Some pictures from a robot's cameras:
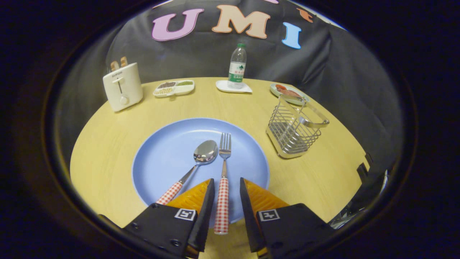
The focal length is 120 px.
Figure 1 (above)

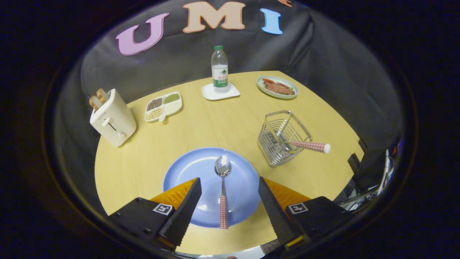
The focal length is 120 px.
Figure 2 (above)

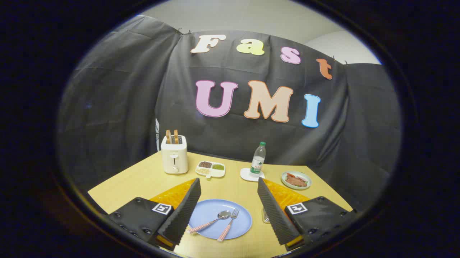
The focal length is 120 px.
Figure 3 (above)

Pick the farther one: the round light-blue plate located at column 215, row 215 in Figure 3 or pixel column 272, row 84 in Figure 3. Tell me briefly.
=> Pixel column 272, row 84 in Figure 3.
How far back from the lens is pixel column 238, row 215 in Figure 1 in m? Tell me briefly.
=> Roughly 0.109 m.
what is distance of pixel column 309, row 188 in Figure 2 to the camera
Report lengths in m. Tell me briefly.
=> Depth: 0.216 m.
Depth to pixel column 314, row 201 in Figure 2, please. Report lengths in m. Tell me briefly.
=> Pixel column 314, row 201 in Figure 2 sits about 0.064 m away.
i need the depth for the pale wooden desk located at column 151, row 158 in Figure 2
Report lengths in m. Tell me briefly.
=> That's 0.270 m.
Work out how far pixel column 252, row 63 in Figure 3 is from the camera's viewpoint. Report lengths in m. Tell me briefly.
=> The camera is 0.709 m from pixel column 252, row 63 in Figure 3.
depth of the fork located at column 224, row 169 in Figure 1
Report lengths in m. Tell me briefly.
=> I'd estimate 0.164 m.
